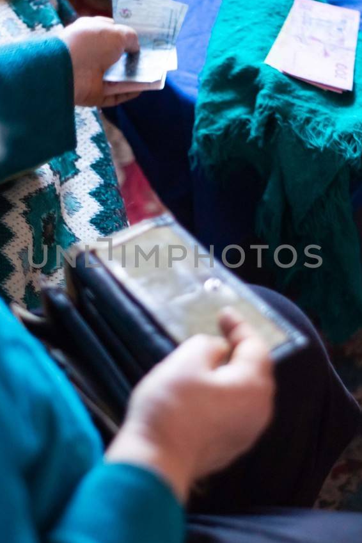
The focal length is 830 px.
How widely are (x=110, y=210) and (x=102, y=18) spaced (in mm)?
269

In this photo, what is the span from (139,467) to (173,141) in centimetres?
75

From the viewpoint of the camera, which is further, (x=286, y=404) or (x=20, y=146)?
(x=20, y=146)

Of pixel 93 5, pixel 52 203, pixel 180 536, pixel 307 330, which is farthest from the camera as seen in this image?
pixel 93 5

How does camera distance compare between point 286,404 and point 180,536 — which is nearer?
point 180,536

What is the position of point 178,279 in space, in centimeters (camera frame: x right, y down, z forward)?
(0, 1, 77)

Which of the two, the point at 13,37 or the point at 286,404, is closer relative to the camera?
the point at 286,404

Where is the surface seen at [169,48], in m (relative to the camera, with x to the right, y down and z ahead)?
(-0.02, -0.33, 1.20)

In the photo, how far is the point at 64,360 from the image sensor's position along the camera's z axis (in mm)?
807

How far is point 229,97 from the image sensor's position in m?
1.14

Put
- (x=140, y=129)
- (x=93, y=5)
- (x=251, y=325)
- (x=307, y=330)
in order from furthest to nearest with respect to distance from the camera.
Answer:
(x=93, y=5) → (x=140, y=129) → (x=307, y=330) → (x=251, y=325)

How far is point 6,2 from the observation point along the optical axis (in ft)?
4.28

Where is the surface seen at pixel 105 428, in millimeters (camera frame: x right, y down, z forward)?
(-70, 146, 771)

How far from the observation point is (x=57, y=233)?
1087 millimetres

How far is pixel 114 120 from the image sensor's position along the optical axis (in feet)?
4.63

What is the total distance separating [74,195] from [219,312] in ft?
1.56

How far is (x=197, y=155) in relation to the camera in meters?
1.14

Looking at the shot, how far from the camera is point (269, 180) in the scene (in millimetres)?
1121

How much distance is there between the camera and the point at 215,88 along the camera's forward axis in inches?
45.2

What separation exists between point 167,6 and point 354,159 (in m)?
0.40

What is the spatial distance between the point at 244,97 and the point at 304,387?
0.46 meters

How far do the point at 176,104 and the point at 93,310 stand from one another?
0.50 m

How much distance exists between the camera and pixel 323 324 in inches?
49.0
